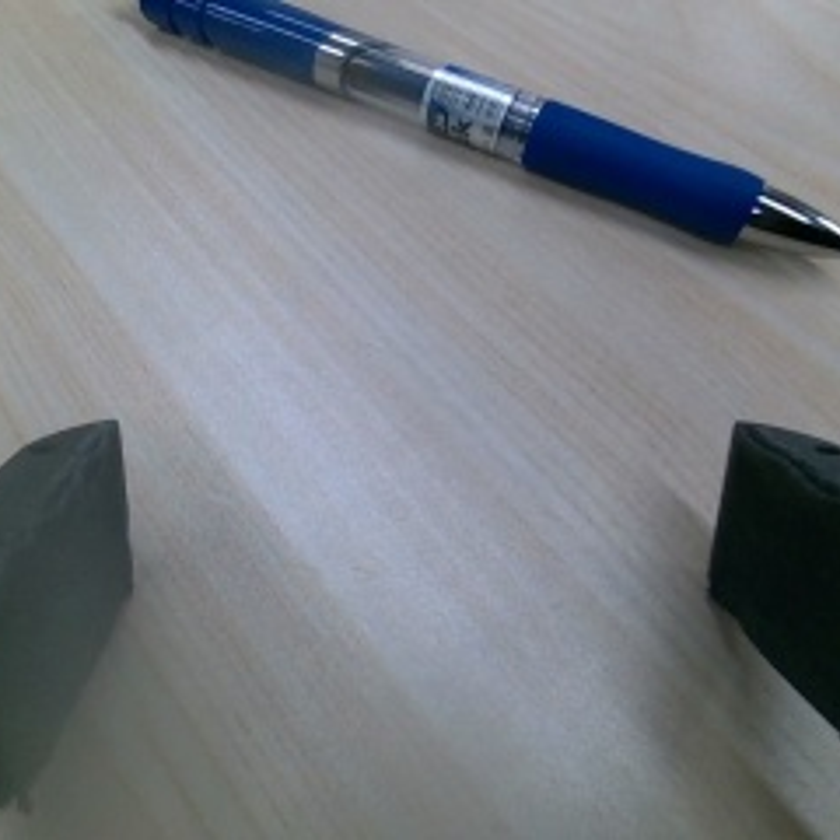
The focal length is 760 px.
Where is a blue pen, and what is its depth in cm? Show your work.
Position in the image: (701, 194)
Opposite edges: (486, 147), (510, 85)
Size in the image = sqrt((510 - 486)^2 + (147 - 85)^2) = 66 px
Real size ≈ 1.1 cm
Distance from the camera = focal length * real size / size in the image = 760 * 1.1 / 66 = 12.7 cm
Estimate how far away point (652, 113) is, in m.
0.149
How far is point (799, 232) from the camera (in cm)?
12.4
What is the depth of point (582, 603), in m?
0.102
